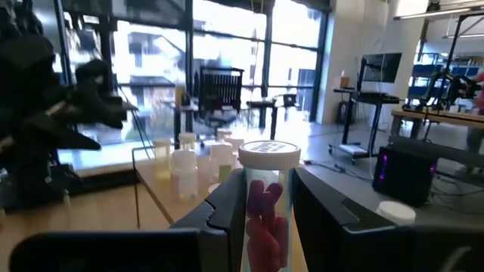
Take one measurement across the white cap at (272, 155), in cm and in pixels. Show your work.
Physical size: about 2.4 cm
Edges: (239, 155), (299, 155)
Size in pixels = 299 - 239 = 60 px
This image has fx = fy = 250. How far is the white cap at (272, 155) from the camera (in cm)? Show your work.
Distance = focal length * physical size / size in pixels = 250 * 2.4 / 60 = 10.0 cm
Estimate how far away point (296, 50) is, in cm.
459.9
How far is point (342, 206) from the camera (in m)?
0.070
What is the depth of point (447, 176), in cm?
238.7
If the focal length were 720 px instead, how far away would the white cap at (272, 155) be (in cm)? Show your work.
Distance = focal length * physical size / size in pixels = 720 * 2.4 / 60 = 28.8 cm
